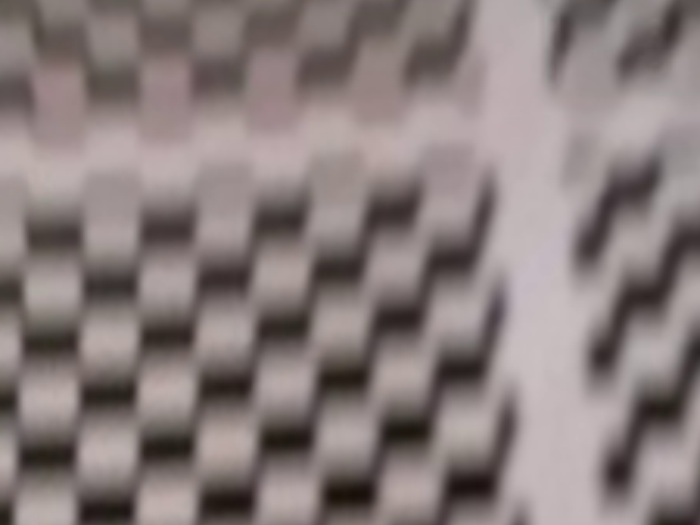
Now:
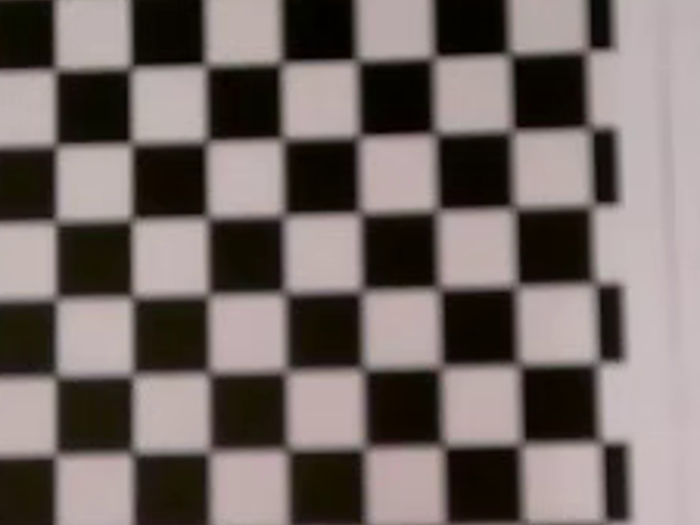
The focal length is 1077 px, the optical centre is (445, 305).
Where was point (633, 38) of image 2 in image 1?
[540, 430]
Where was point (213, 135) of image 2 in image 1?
[202, 522]
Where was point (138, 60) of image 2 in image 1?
[143, 463]
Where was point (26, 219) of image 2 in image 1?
out of view
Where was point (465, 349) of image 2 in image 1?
out of view
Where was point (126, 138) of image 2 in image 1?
out of view
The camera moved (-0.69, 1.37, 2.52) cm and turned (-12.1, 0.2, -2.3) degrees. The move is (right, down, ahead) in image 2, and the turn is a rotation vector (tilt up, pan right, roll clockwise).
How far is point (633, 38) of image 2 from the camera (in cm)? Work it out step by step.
In image 1: (540, 430)
Lens distortion: small
Without the rotation = (540, 430) rotated by (12.1, -0.2, 2.3) degrees = (535, 205)
Disparity in y = 205 - 38 = 167 px
Pixels from centre = 205 - 305 = -100 px
Depth = (focal length * move down - pixels from centre * move ahead) / disparity = (1077 * 1.37 - (-100) * 2.52) / 167 = (1475.49 - (-252)) / 167 = 1727.49 / 167 = 10.3 cm
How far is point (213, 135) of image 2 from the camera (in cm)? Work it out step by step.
In image 1: (202, 522)
Lens distortion: small
Without the rotation = (202, 522) rotated by (12.1, -0.2, 2.3) degrees = (199, 282)
Disparity in y = 282 - 135 = 147 px
Pixels from centre = 282 - 305 = -23 px
Depth = (focal length * move down - pixels from centre * move ahead) / disparity = (1077 * 1.37 - (-23) * 2.52) / 147 = (1475.49 - (-57.96)) / 147 = 1533.45 / 147 = 10.4 cm
